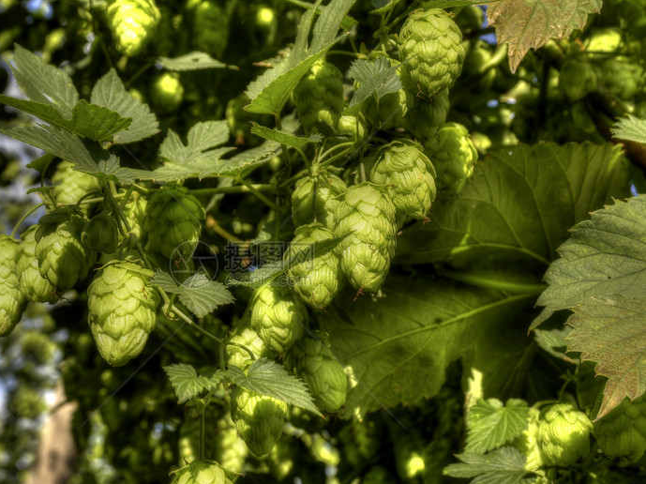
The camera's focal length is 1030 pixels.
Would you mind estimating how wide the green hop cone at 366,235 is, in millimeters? ~21 millimeters
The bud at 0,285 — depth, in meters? ~0.386 meters
